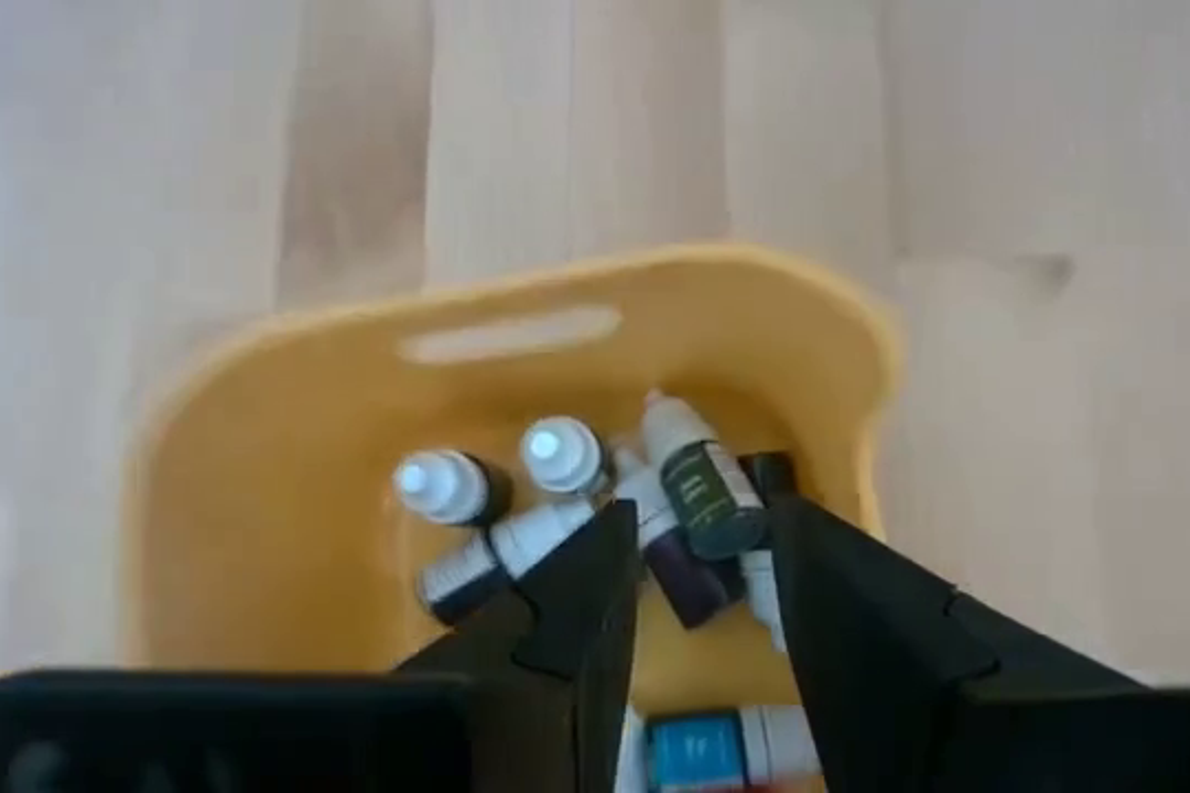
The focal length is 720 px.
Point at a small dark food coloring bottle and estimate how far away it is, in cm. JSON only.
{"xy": [717, 505], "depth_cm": 15.7}
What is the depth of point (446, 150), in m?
0.215
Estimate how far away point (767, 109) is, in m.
0.207
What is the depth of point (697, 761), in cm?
16.1
